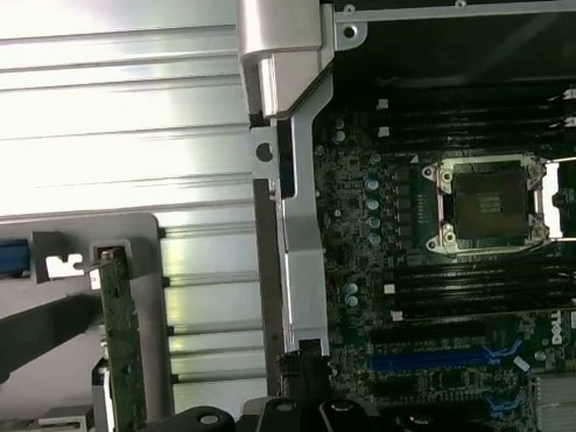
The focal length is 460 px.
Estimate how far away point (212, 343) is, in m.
0.373
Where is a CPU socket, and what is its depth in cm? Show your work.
Position in the image: (487, 194)
Opposite edges: (438, 207), (540, 202)
Apparent size = √((540 - 438)² + (207 - 202)²) = 102 px
Physical size ≈ 8.0 cm
Distance = focal length · physical size / apparent size = 460 · 8.0 / 102 = 36.1 cm
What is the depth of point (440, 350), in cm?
35.6
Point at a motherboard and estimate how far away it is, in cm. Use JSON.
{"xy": [485, 221], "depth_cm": 35.4}
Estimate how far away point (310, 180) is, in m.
0.218
